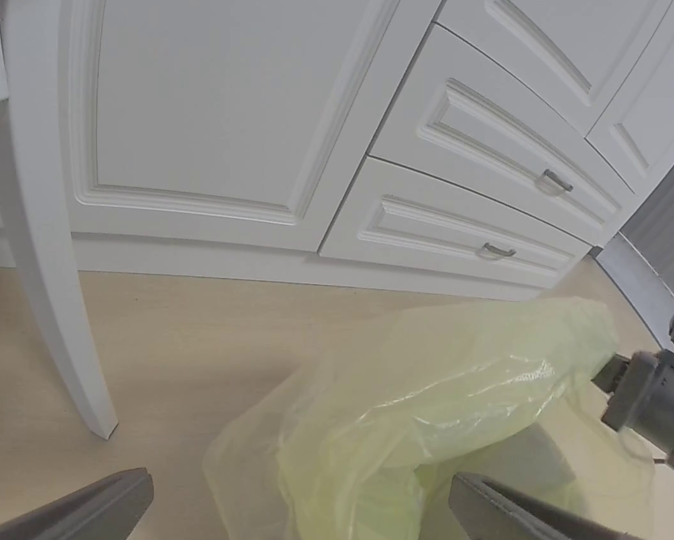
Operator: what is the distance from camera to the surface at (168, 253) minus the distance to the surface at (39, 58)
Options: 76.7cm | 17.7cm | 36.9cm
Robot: 36.9cm
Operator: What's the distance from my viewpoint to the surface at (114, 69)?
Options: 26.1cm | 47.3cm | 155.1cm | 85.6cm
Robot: 26.1cm
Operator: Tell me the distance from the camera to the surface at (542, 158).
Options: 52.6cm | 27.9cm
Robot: 52.6cm
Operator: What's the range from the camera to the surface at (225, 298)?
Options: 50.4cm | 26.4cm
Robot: 50.4cm
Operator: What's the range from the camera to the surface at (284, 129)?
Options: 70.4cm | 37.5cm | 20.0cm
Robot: 37.5cm
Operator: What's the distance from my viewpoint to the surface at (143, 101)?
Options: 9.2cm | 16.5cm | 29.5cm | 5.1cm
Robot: 29.5cm
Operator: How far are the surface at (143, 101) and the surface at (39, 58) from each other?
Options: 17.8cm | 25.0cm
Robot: 25.0cm
